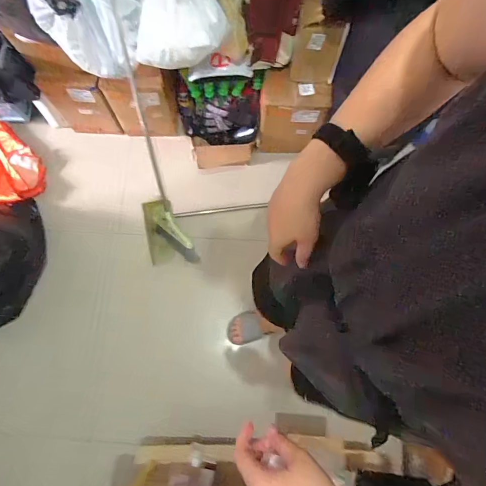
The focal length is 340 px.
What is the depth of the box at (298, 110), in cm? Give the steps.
Opposite edges: (288, 67), (288, 153)
Actual size ≈ 36.0 cm
Size in pixels = 153 - 67 = 86 px
Distance = focal length × actual size / size in pixels = 340 × 36.0 / 86 = 142.3 cm
